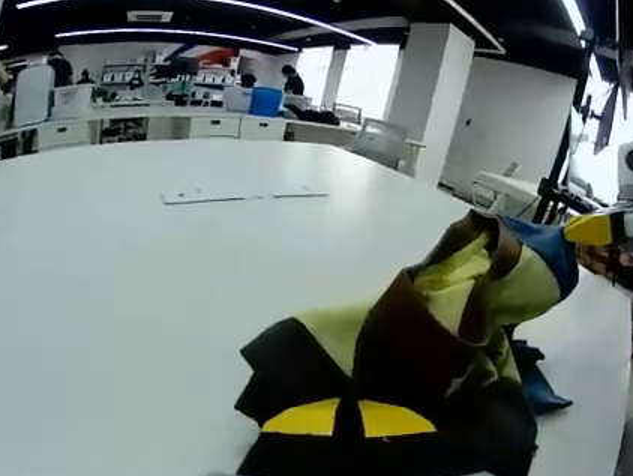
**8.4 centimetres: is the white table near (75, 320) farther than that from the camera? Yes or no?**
Yes

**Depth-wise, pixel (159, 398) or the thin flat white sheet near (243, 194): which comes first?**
Pixel (159, 398)

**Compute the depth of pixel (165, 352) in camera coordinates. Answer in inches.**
7.4 inches

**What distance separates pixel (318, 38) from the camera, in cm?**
572.1 centimetres

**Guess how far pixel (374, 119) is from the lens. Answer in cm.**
289.7 centimetres

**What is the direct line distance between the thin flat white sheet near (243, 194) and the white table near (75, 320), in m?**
0.351 metres

